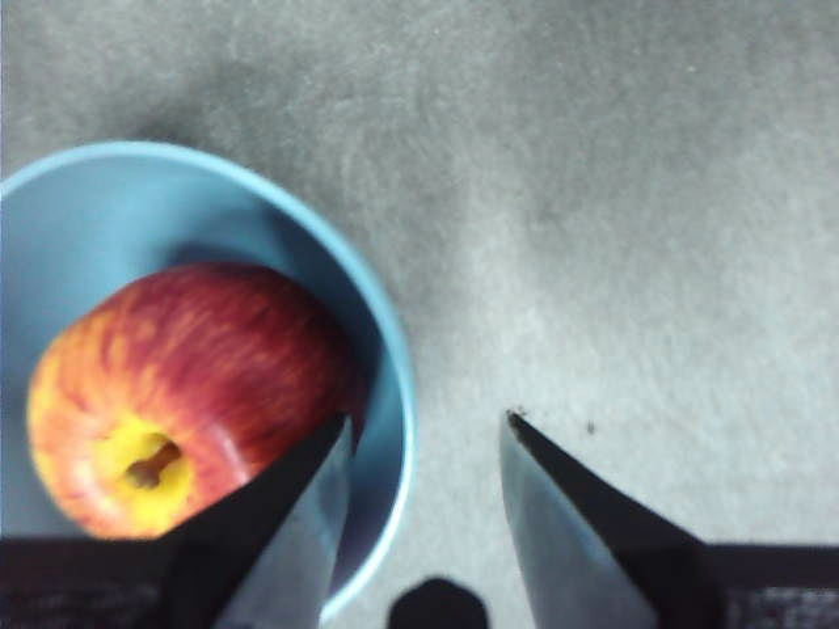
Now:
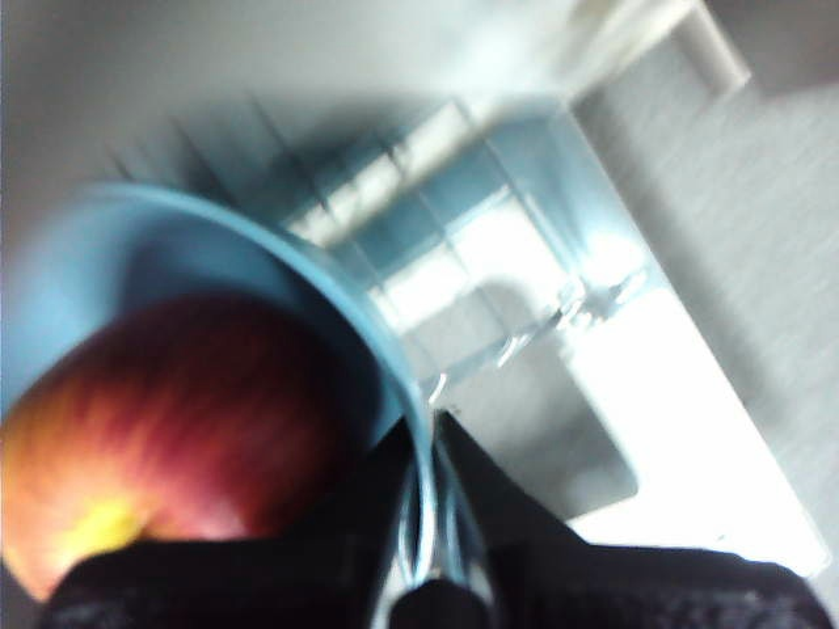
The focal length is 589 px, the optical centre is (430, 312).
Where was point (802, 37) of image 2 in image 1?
out of view
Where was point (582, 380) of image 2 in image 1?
out of view
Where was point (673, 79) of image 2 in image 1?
out of view
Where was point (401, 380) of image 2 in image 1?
moved
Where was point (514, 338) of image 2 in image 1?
out of view
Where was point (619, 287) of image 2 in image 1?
out of view
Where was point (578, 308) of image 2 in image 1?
out of view
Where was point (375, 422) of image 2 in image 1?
moved
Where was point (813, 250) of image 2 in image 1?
out of view
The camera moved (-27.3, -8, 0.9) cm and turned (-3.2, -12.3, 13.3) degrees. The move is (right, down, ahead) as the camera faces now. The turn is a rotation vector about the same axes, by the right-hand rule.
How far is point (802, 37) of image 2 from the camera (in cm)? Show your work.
Match in image 1: out of view, so can't triangulate
Depth ≈ 17.8 cm
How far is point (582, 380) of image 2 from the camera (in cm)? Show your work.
Match in image 1: out of view, so can't triangulate
Depth ≈ 23.0 cm
